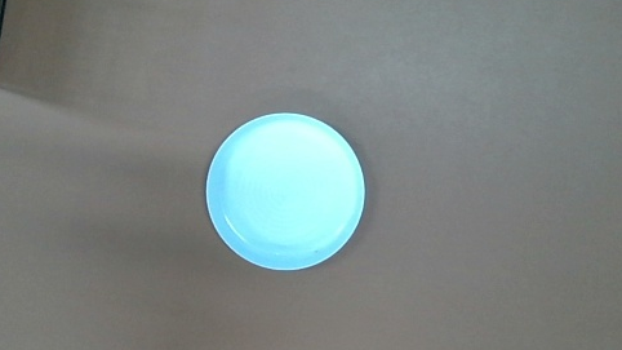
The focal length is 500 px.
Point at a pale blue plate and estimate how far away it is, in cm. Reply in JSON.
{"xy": [285, 181], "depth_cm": 59.3}
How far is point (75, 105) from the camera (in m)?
0.60
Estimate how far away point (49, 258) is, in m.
0.66
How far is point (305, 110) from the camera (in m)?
0.57
